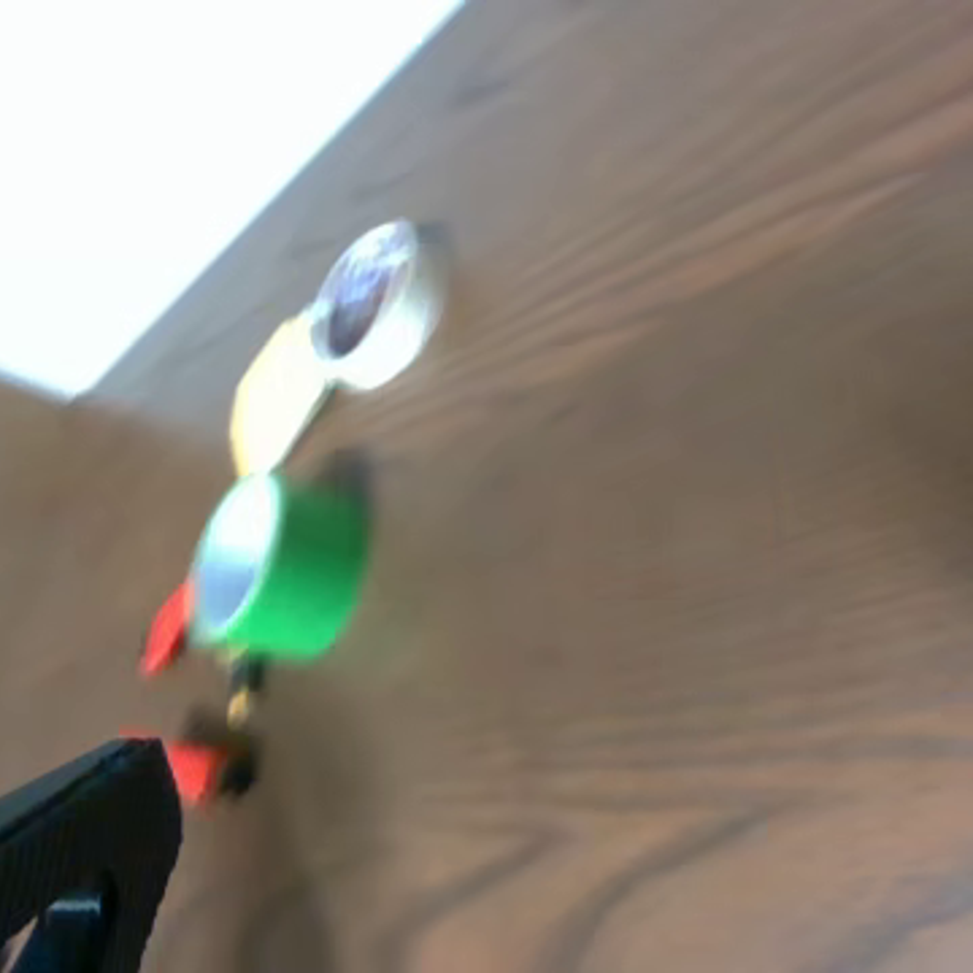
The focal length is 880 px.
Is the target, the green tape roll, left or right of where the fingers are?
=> To grasp the green tape roll, the jaws have to slide left.
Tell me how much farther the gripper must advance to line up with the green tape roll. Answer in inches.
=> Ignoring sideways offset, the green tape roll is ahead of the fingertips along the approach axis by 11.1 inches.
